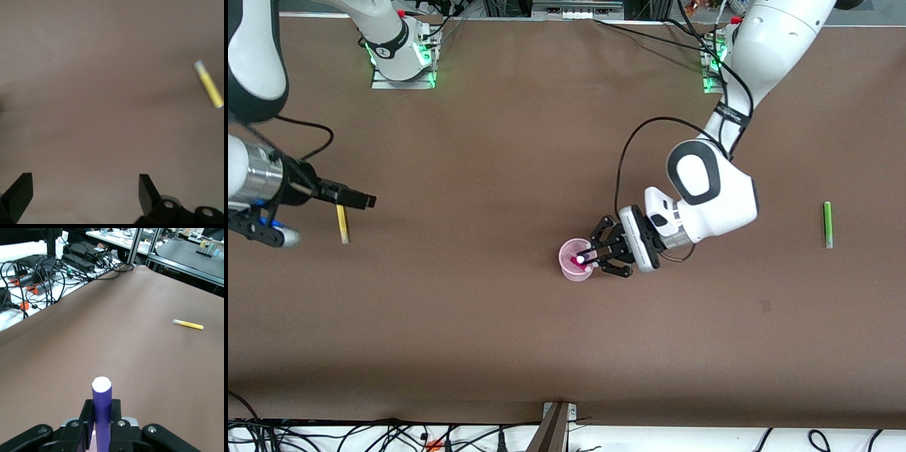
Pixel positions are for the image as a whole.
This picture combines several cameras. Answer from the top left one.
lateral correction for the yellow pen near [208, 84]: right
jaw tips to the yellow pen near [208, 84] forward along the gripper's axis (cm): 28.4
